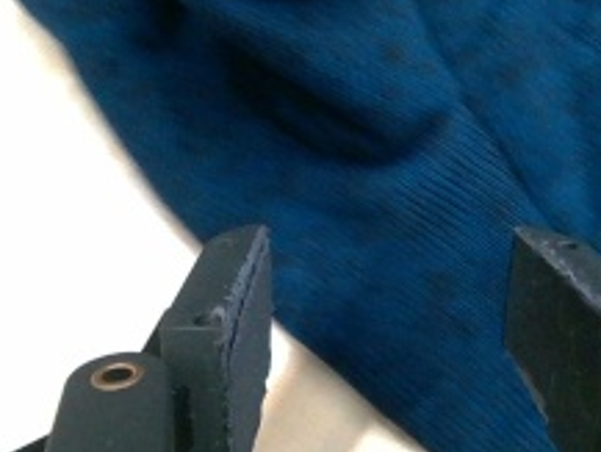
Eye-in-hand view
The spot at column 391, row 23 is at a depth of 154 mm.
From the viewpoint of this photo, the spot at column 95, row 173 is 151 mm away.
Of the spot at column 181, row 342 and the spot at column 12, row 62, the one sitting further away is the spot at column 12, row 62.
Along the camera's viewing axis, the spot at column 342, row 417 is 135 mm out.
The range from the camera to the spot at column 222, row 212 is 144 mm.
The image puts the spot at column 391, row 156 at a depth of 148 mm.
